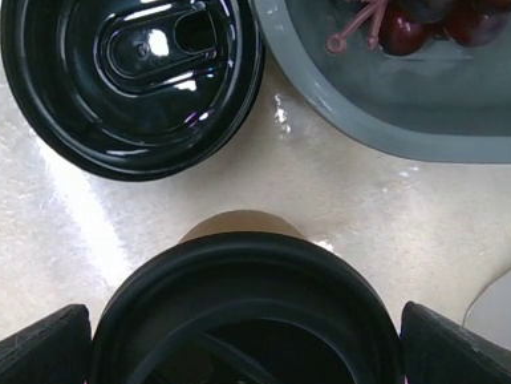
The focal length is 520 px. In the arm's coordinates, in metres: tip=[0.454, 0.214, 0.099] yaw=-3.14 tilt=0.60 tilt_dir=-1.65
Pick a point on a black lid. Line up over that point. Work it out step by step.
Black lid: at (247, 383)
Where the gripper would land: (245, 315)
Offset right in the picture ≈ 0.000 m
Offset up in the picture ≈ -0.012 m
Picture right, in the arm's axes = (cos(yaw), sin(yaw)) = (cos(-3.14), sin(-3.14)) = (-1.000, -0.002)
Picture up, in the arm's axes = (-sin(yaw), cos(yaw)) = (0.002, -1.000)
Move = offset right × picture right + offset up × picture up = 0.000 × (-1.000, -0.002) + (-0.012) × (0.002, -1.000) = (0.000, 0.012) m
Goal = tip + move = (0.454, 0.214) + (0.000, 0.012) = (0.454, 0.226) m
Distance to move = √(0.000² + 0.012²) = 0.012 m
Lined up already (within 0.02 m)? 0.012 < 0.02, so yes
